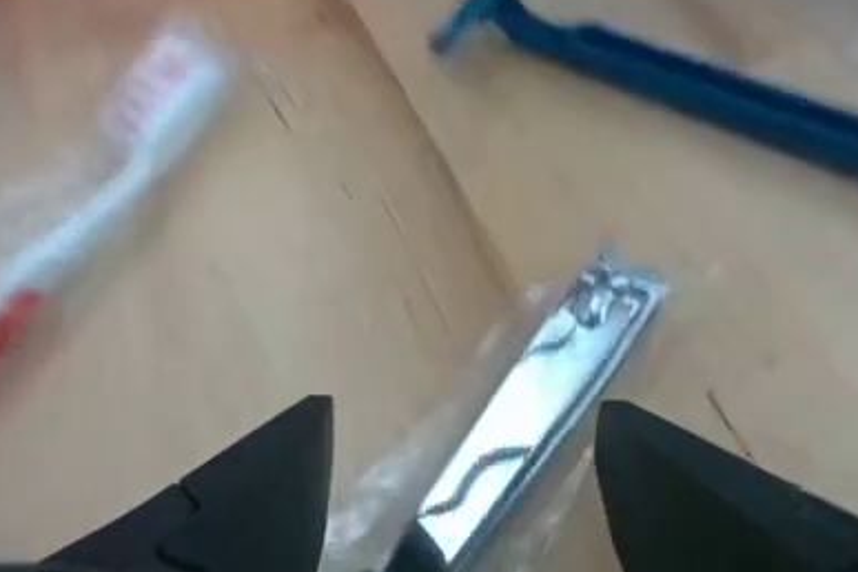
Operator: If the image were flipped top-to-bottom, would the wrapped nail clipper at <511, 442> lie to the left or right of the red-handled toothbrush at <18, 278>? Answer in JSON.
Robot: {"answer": "right"}
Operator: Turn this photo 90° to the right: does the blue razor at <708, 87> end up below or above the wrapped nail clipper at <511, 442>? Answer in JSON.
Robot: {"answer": "below"}
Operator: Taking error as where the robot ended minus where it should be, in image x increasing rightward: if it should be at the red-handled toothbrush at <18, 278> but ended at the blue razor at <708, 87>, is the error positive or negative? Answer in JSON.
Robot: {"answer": "positive"}
